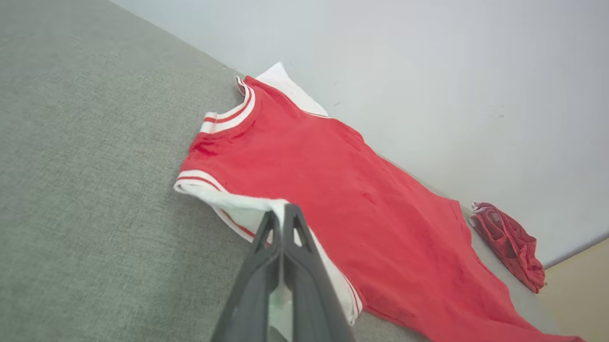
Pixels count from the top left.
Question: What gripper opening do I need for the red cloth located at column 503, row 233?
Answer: 6.9 centimeters

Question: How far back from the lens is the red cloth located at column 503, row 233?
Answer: 47.8 centimeters

